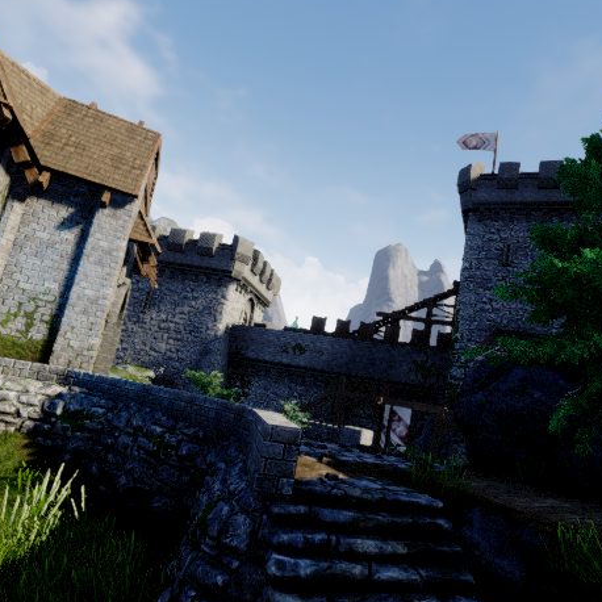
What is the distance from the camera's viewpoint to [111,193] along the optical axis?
13299 millimetres

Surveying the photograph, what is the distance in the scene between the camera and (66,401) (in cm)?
1013

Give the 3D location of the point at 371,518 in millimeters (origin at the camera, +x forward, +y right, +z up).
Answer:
(4717, 829, -2543)

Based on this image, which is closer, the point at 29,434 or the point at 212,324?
the point at 29,434

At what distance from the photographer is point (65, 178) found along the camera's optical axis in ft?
43.8

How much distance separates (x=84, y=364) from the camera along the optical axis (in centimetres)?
1261

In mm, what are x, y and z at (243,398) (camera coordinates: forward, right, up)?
(33756, -4371, -7885)

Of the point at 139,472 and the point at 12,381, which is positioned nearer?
the point at 139,472

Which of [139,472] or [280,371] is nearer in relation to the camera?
[139,472]

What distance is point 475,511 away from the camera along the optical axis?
17.2ft

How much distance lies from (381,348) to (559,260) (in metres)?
24.1

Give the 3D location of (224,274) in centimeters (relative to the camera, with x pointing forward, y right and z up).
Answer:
(3436, -589, 201)

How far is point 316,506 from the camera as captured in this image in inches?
186

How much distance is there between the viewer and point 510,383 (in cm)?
820

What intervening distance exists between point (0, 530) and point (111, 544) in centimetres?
161

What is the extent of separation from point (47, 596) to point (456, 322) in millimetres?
25834

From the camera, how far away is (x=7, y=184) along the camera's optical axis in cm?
1243

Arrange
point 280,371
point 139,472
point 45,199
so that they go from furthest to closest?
point 280,371
point 45,199
point 139,472

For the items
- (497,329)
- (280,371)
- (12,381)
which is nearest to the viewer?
(12,381)

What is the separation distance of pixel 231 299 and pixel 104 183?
71.8 feet

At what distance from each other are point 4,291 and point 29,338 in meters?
1.42

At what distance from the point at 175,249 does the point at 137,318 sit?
6.33 m

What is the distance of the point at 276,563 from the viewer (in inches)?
159
